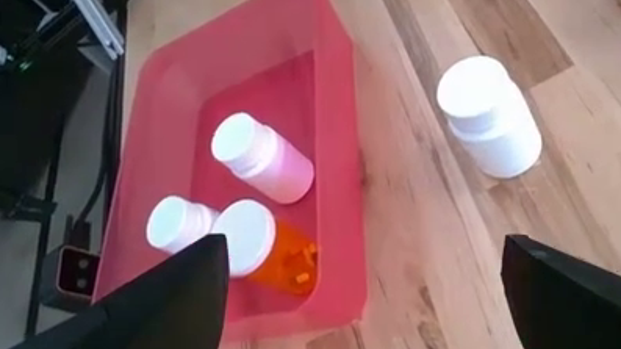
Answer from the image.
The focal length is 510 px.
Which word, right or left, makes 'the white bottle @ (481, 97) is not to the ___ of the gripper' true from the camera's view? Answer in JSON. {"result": "left"}
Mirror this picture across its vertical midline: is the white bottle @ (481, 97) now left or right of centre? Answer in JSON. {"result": "left"}
